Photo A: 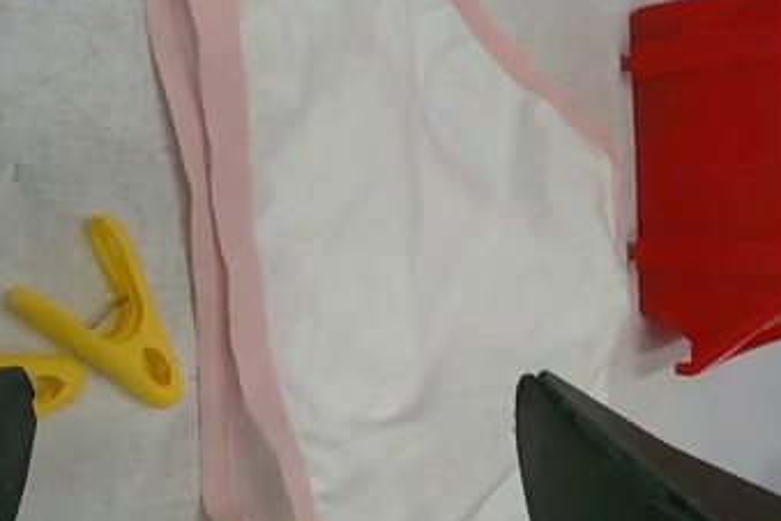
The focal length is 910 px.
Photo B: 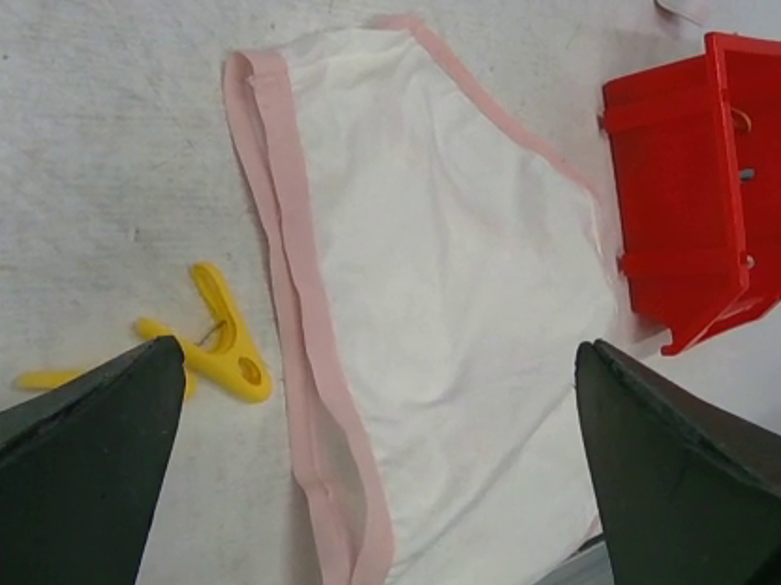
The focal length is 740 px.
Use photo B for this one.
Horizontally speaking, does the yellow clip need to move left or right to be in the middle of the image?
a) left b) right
b) right
